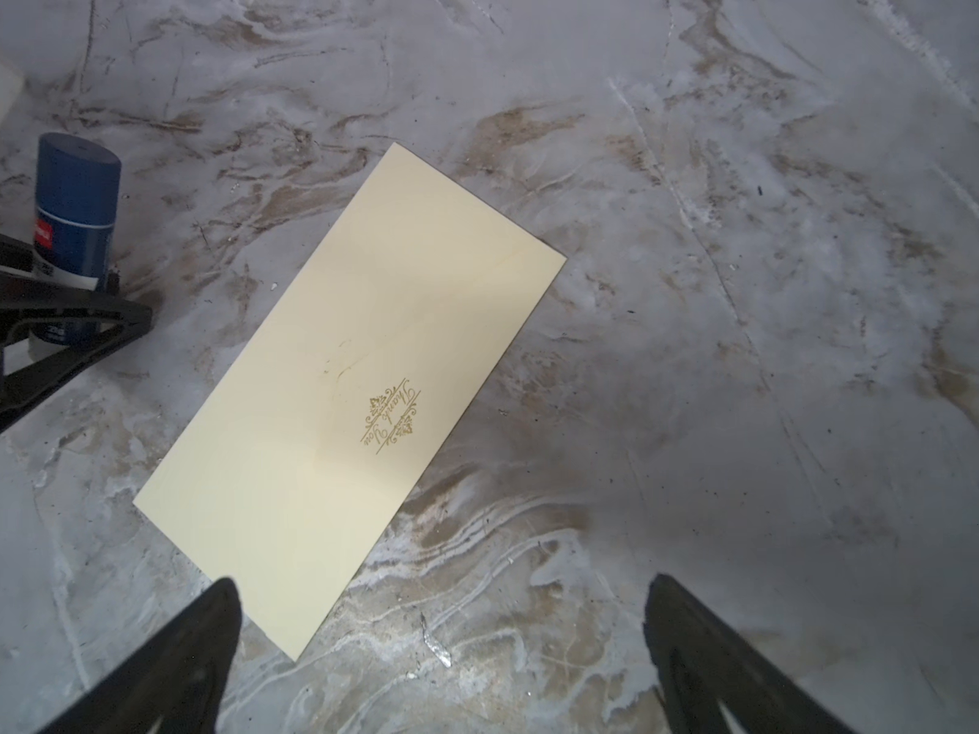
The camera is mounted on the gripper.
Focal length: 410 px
Forward gap along the gripper's pointing direction between gripper tips and the pale cream envelope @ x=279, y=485 in cm? Just the number.
Answer: 9.4
How far is the pale cream envelope displaced sideways from the gripper fingers in cm? Just the number. Positive means right.
Answer: -7.8
